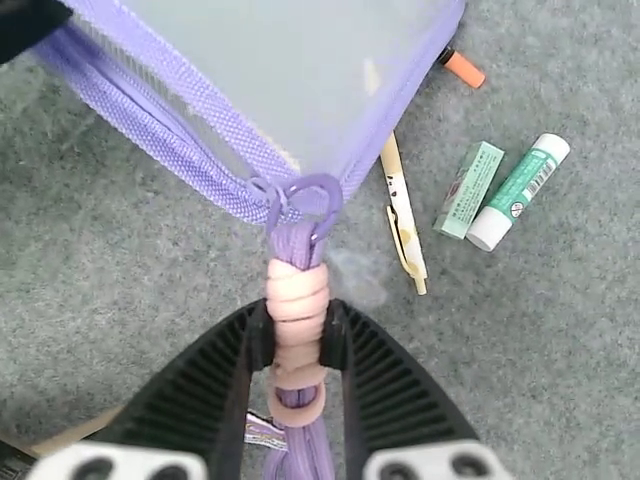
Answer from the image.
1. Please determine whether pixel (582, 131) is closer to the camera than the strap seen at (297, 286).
No.
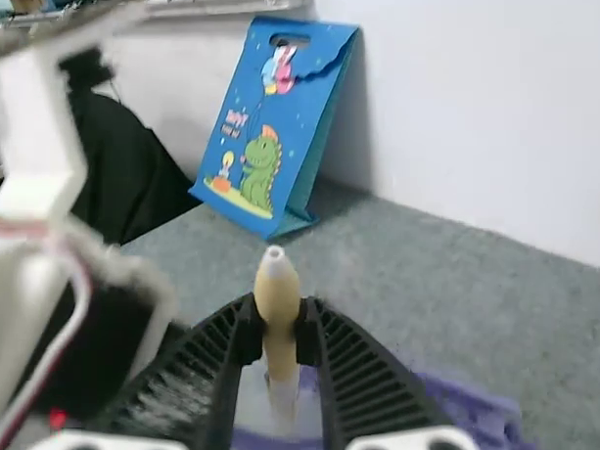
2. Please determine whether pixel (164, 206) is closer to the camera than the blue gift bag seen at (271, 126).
No.
